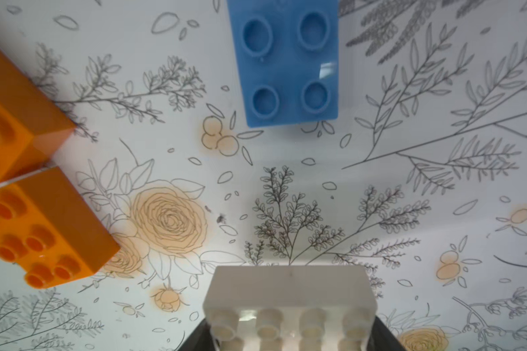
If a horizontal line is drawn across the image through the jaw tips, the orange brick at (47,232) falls above it.
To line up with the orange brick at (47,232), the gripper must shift left.
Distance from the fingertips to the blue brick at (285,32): 0.101 metres.
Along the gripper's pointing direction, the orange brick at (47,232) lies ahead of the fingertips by 0.017 metres.
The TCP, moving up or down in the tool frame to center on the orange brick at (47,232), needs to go 0.033 metres up.
